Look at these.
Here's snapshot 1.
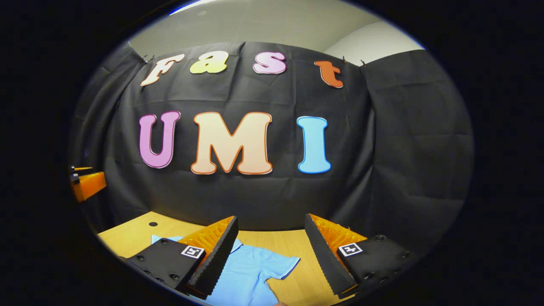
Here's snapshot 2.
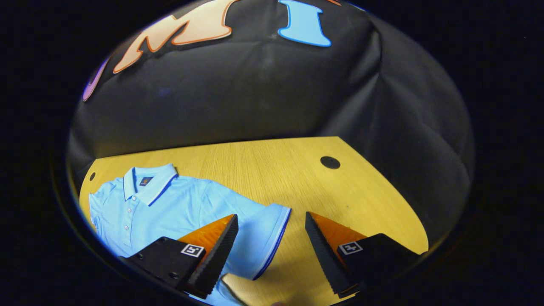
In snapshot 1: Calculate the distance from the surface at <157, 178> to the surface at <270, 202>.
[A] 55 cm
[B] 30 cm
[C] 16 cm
[A] 55 cm
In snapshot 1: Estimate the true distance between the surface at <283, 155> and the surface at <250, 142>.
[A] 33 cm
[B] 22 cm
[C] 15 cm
[C] 15 cm
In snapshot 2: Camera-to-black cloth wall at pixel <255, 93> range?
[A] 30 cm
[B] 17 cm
[A] 30 cm
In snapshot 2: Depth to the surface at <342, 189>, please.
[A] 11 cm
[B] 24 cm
[B] 24 cm
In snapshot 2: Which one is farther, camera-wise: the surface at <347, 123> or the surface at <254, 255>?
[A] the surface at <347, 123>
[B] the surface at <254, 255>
[A] the surface at <347, 123>
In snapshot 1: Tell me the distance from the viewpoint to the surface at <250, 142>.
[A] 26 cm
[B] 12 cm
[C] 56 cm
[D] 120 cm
[C] 56 cm
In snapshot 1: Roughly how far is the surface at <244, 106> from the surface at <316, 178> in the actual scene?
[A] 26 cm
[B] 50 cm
[B] 50 cm
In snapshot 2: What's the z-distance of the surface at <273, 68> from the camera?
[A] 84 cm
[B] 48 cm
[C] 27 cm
[C] 27 cm
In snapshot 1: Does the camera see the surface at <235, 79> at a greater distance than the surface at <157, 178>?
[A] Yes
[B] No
[A] Yes
